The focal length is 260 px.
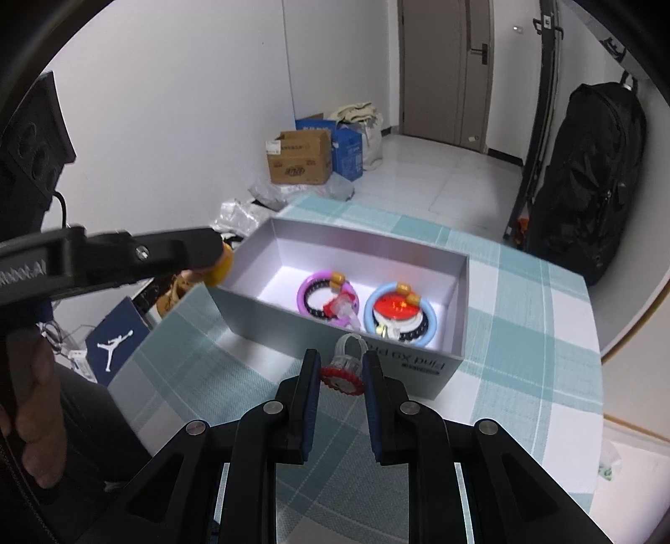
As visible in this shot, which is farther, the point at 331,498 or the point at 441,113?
the point at 441,113

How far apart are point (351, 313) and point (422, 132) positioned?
98.80 inches

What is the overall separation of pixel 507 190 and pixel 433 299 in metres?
1.647

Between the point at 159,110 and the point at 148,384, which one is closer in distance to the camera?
the point at 148,384

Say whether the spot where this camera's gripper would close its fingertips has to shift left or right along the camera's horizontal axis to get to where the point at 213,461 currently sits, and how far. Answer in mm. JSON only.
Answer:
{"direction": "left", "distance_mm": 40}

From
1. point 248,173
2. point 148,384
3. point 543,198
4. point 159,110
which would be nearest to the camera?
point 148,384

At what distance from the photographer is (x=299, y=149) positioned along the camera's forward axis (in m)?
0.971

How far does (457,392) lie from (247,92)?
1231 millimetres

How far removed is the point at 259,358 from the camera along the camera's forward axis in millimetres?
200

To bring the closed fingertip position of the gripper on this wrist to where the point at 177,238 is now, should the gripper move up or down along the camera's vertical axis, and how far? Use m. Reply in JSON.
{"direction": "up", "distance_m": 0.058}

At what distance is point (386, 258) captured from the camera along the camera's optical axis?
219mm

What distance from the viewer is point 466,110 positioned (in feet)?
5.460

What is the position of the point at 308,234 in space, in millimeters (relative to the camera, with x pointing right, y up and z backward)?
(-30, 52, -232)

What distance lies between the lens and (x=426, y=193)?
1.266 meters

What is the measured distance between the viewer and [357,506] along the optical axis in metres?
0.120

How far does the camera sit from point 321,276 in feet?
0.742

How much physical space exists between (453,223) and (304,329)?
1102 mm

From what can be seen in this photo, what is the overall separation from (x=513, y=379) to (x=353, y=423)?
0.135 meters

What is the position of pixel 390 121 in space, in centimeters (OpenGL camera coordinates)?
(46.9, 164.0, -210.0)

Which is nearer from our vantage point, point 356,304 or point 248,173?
point 356,304

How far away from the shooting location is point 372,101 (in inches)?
66.33

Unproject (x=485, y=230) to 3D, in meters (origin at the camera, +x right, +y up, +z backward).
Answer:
(0.658, 0.273, -1.029)

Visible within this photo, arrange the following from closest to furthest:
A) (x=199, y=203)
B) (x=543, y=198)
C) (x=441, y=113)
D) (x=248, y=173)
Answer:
(x=543, y=198) < (x=199, y=203) < (x=248, y=173) < (x=441, y=113)

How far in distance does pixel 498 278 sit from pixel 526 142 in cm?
230.2

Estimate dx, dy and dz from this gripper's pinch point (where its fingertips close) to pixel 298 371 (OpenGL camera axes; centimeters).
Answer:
(-3.5, -2.6, -6.3)

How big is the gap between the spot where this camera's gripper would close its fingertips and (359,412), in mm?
63

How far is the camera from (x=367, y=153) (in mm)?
1384
